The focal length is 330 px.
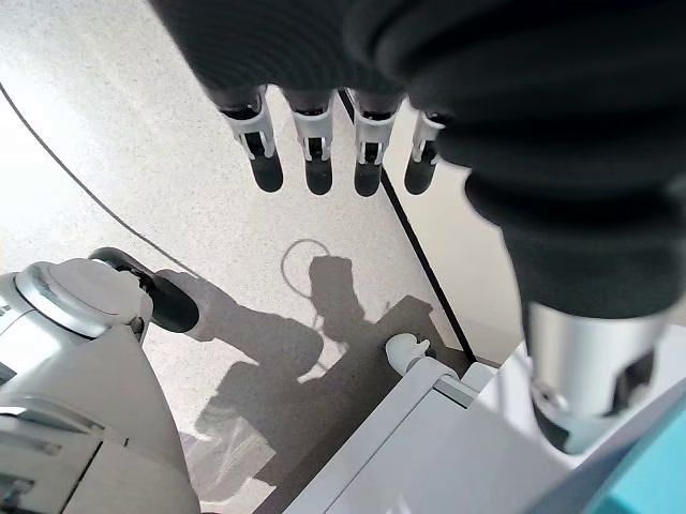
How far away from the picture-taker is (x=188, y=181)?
0.611m

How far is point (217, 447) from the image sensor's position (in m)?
0.694

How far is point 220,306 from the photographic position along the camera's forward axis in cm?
66.5

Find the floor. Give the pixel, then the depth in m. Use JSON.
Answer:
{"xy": [95, 161], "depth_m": 0.553}

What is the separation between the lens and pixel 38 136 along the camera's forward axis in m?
0.522

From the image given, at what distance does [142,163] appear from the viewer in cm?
57.9

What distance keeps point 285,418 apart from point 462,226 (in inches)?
22.35

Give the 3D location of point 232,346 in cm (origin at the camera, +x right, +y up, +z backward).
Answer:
(-22.1, -13.2, -68.4)

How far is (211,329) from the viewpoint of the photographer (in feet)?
2.183

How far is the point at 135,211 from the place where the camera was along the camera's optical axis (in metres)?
0.583

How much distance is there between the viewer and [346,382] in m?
0.803

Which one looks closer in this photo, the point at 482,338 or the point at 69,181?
the point at 69,181

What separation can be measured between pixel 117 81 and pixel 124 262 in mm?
300

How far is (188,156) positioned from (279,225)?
0.205 m

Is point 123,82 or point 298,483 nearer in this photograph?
point 123,82

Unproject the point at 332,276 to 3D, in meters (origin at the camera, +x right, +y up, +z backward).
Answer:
(-0.013, 0.015, -0.759)

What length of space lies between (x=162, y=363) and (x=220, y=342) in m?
0.110

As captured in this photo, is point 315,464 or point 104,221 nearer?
point 104,221
